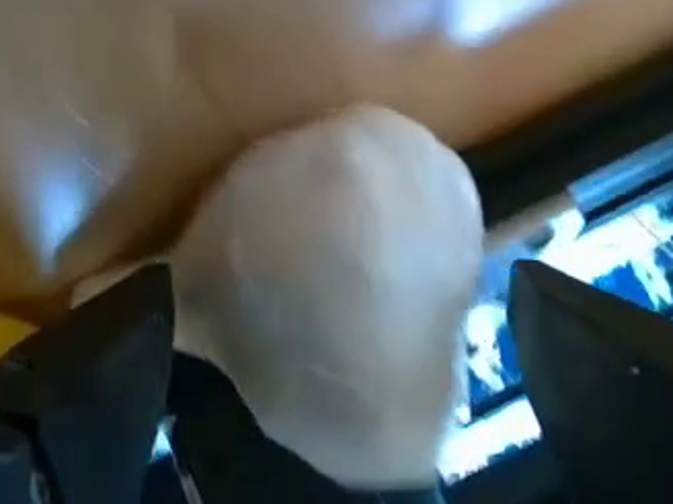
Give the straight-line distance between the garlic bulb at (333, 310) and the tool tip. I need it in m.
0.011 m.

